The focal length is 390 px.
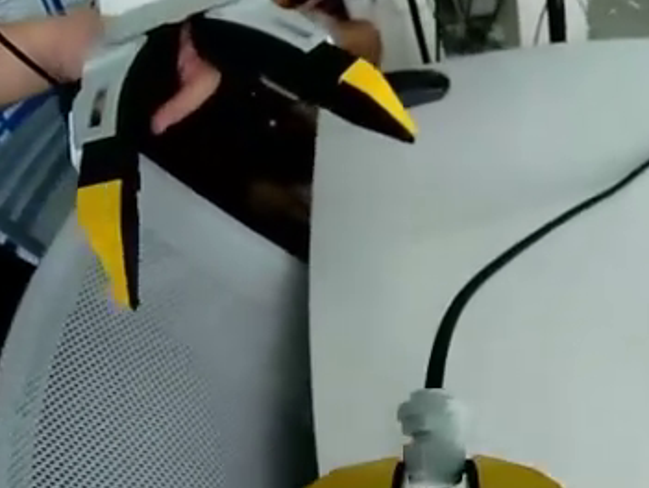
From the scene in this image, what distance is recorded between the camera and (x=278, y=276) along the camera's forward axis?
33.1 cm

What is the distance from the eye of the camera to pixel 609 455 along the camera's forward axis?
0.142 metres

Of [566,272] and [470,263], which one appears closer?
[566,272]

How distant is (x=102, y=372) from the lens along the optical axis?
206 mm

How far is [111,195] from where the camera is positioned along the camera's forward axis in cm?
13.6

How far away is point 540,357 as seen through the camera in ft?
0.645

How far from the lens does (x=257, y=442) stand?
23.8cm

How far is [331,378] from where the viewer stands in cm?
24.6

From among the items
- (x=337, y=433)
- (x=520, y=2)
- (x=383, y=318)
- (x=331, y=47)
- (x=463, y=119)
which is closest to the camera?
(x=331, y=47)

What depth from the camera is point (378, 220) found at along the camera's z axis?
32.2 cm

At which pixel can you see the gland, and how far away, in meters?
(435, 433), 0.102 meters

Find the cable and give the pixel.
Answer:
(505, 257)

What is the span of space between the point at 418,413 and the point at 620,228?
0.754 feet

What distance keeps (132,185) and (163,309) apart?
0.424 ft

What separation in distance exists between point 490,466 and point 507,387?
126 mm

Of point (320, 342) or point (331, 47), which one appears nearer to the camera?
point (331, 47)

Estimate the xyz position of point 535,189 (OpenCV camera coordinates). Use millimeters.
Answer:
(168, -47, 281)

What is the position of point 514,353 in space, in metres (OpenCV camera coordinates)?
(0.111, 0.066, 0.205)

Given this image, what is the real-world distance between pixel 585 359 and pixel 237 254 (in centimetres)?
26.2
